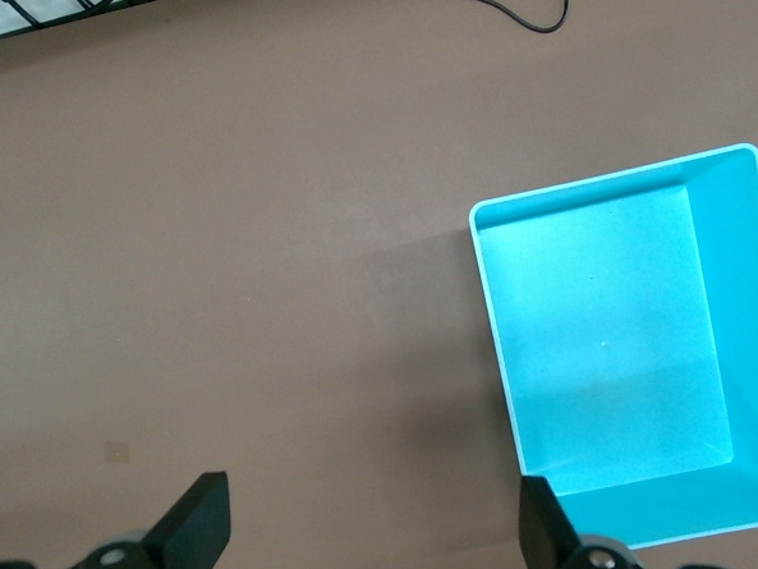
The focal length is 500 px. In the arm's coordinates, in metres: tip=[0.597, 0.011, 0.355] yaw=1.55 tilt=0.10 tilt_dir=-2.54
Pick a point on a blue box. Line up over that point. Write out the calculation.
Blue box: pixel (634, 288)
Spot straight below the gripper: (419, 354)
Offset right in the image ≈ 0.223 m
Offset up in the image ≈ 0.066 m
Image right, in the arm's axes = (cos(yaw), sin(yaw)) = (cos(1.55), sin(1.55)) = (0.021, 1.000)
Image up, in the arm's axes = (-sin(yaw), cos(yaw)) = (-1.000, 0.021)
Move = offset right × image right + offset up × image up = 0.223 × (0.021, 1.000) + 0.066 × (-1.000, 0.021) = (-0.061, 0.224) m
Goal = tip + move = (0.597, 0.011) + (-0.061, 0.224) = (0.536, 0.235) m
Distance to move = √((-0.061)² + 0.224²) = 0.232 m
Lined up already (within 0.02 m)? 0.232 ≥ 0.02, so no
